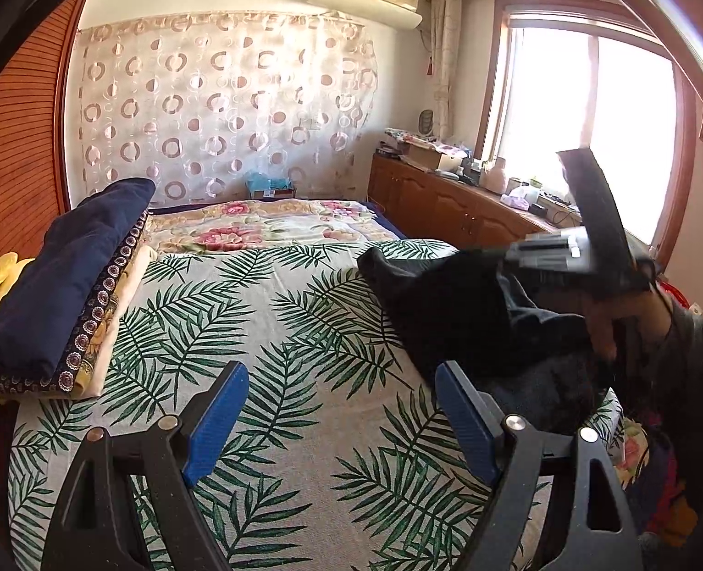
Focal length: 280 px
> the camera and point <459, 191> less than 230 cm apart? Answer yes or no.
Yes
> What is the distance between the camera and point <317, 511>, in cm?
13.5
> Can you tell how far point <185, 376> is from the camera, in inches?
7.8
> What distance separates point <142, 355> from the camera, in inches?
7.9
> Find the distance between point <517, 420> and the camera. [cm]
6.7
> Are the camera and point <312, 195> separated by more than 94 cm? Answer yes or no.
Yes
